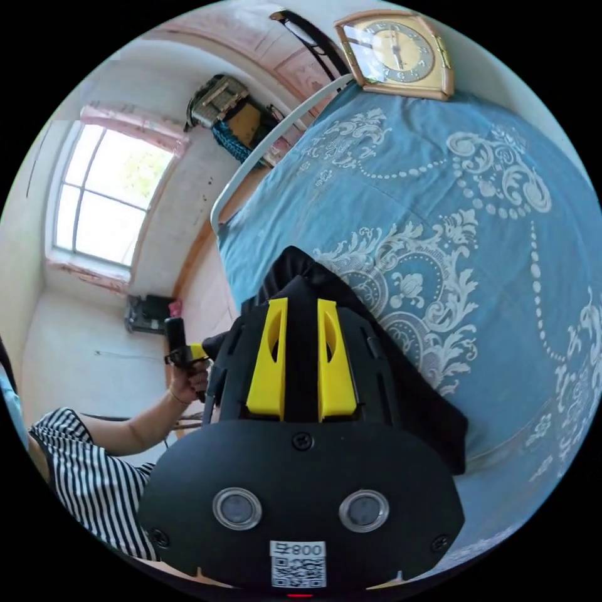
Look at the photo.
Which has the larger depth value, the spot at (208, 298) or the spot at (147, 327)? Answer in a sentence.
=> The spot at (147, 327) is deeper.
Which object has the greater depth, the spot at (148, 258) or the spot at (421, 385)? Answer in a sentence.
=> I'd go with the spot at (148, 258).
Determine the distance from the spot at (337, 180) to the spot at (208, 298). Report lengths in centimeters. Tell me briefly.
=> approx 244 cm
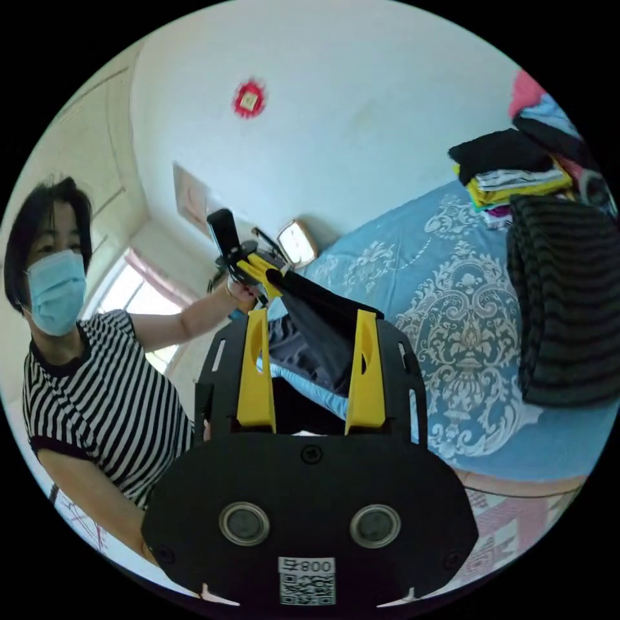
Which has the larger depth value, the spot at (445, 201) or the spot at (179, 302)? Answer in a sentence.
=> The spot at (179, 302) is deeper.
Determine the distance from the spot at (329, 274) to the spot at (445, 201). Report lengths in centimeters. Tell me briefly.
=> approx 76 cm
